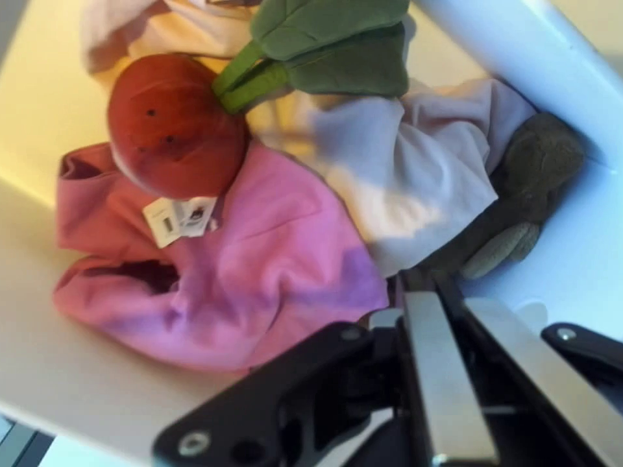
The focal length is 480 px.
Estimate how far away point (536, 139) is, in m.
0.28
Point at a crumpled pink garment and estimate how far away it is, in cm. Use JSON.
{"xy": [286, 259], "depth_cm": 27.0}
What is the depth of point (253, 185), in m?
0.28
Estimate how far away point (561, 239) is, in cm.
32.0
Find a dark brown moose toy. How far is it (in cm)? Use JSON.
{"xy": [539, 155], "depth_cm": 28.0}
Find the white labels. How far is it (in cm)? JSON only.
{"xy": [179, 221], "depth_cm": 30.1}
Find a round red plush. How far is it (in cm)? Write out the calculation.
Pixel: (176, 130)
Opposite edges: (171, 54), (186, 200)
Span in the image = √((186 - 171)² + (200 - 54)²) = 147 px
Actual span ≈ 7.8 cm
Depth = focal length · actual span / span in the image = 480 · 7.8 / 147 = 25.5 cm
